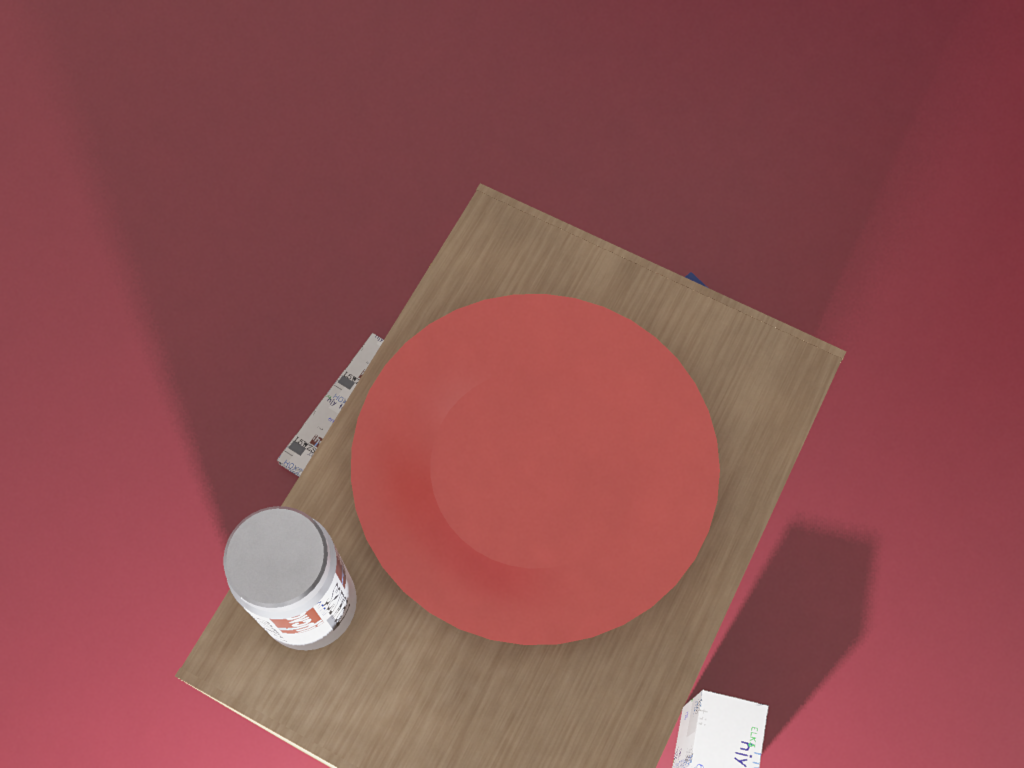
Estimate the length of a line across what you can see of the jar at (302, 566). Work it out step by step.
True size ≈ 6.2 cm
Edge pixels: (252, 615), (331, 539)
Apparent size = √((331 - 252)² + (615 - 539)²) = 110 px
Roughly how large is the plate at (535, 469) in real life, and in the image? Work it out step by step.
True size ≈ 24.5 cm
Edge pixels: (351, 469), (719, 469)
Apparent size = 719 - 351 = 368 px
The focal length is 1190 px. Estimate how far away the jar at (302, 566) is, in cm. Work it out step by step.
Depth = focal length × true size / apparent size = 1190 × 6.2 / 110 = 67.1 cm
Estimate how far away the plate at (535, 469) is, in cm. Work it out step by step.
Depth = focal length × true size / apparent size = 1190 × 24.5 / 368 = 79.2 cm
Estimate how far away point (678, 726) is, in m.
1.25
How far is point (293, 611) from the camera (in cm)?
66.2
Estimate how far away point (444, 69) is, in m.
1.56
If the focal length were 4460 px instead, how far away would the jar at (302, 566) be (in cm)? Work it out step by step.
Depth = focal length × true size / apparent size = 4460 × 6.2 / 110 = 251.4 cm
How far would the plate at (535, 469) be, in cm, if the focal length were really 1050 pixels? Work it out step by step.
Depth = focal length × true size / apparent size = 1050 × 24.5 / 368 = 69.9 cm
